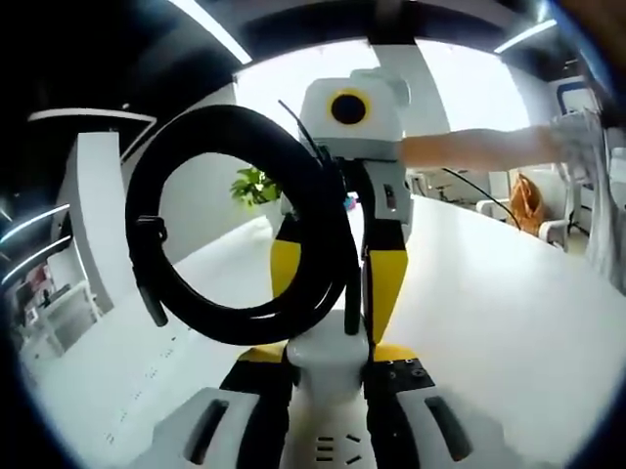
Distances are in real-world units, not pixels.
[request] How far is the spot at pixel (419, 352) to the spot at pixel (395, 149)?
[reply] 0.16 metres
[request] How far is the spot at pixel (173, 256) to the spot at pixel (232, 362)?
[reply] 2.90 metres
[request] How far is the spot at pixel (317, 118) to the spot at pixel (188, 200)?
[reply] 2.58 metres
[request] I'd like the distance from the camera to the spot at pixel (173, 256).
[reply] 2.31 metres
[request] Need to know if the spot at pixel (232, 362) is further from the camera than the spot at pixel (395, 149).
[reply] yes
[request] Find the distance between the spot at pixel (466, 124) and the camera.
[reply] 1.61 metres
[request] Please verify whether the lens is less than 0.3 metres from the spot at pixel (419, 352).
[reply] yes
